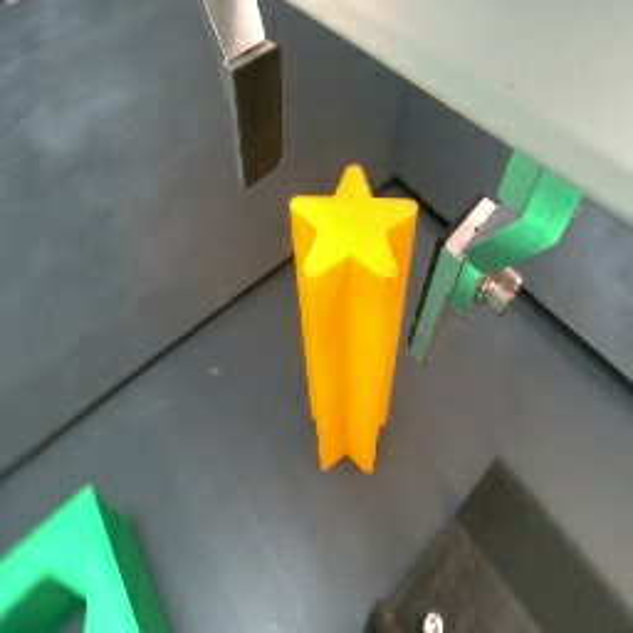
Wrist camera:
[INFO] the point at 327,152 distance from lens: 359 millimetres.
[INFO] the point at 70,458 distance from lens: 282 millimetres.
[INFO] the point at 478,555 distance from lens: 229 millimetres.
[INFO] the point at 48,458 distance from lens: 284 millimetres.
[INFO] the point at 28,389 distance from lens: 276 millimetres.
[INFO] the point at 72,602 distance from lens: 226 millimetres.
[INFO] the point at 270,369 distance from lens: 306 millimetres.
